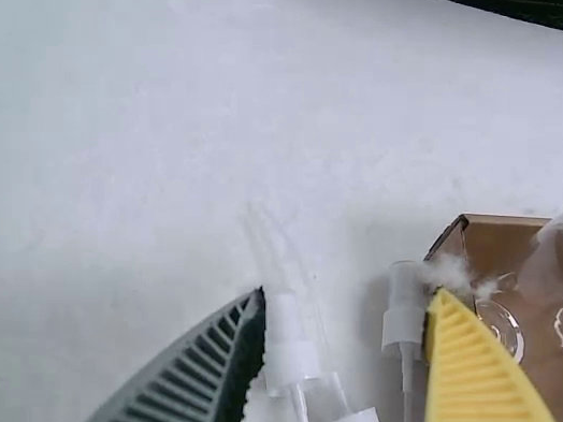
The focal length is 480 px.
| Euclidean the surface at (236, 226)–the surface at (63, 409) | 10.3 cm |
| dist the surface at (139, 146) to the surface at (375, 379) | 16.2 cm |
| viewer distance to the surface at (375, 379) | 20.2 cm |
| range to the surface at (139, 146) | 25.5 cm |
| straight-line distance the surface at (213, 199) to the surface at (515, 135) | 19.0 cm |
| camera proximity the surface at (515, 135) vs the surface at (213, 199) | The surface at (213, 199) |
| farther object (the surface at (8, 263) | the surface at (63, 409)) | The surface at (8, 263) |
